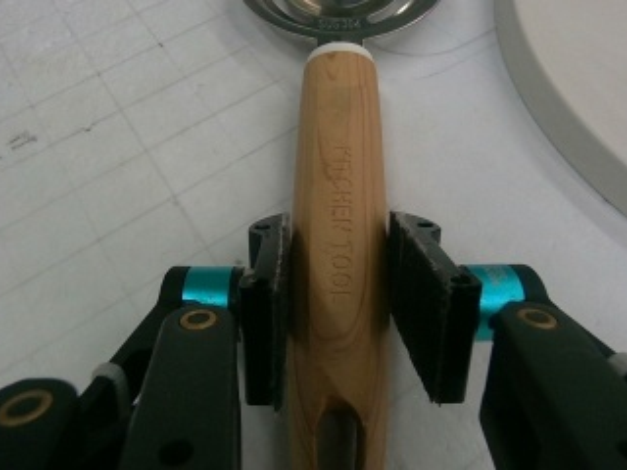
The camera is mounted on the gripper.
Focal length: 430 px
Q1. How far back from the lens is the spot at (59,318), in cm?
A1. 10.5 centimeters

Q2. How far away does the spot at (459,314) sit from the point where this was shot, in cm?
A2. 6.7 centimeters

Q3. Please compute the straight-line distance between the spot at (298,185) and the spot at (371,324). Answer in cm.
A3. 3.4 centimeters

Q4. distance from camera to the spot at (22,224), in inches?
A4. 4.6 inches

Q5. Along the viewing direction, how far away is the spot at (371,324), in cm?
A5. 8.1 centimeters

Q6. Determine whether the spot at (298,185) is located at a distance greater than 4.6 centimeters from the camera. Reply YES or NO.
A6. YES

